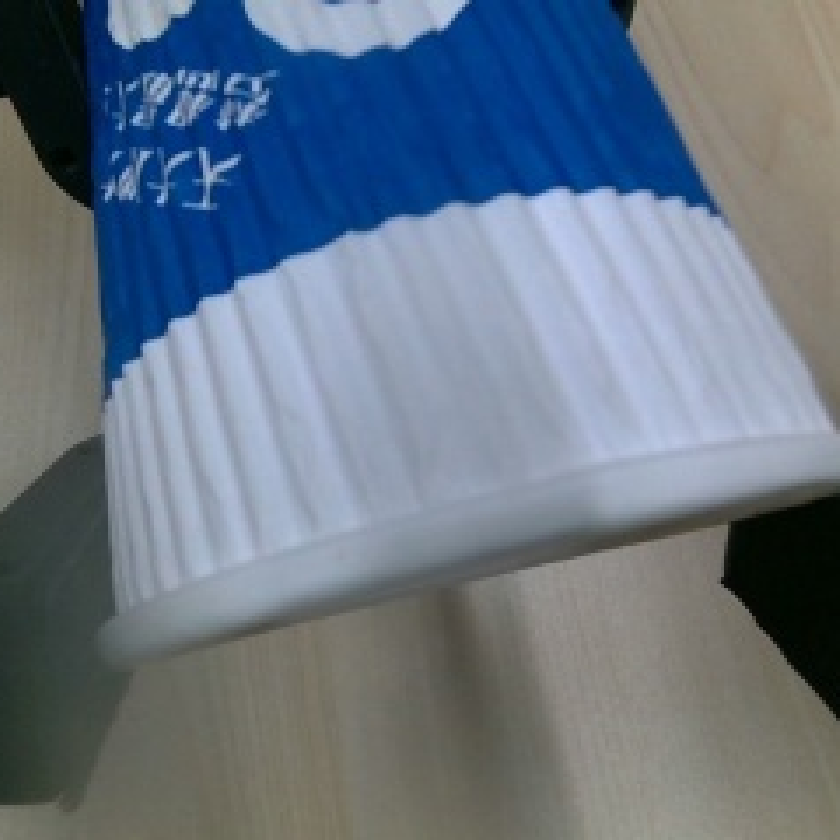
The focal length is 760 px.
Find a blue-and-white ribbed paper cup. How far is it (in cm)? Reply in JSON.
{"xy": [460, 376], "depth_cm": 5.0}
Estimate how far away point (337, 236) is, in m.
0.060
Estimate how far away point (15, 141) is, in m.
0.198
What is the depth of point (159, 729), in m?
0.147
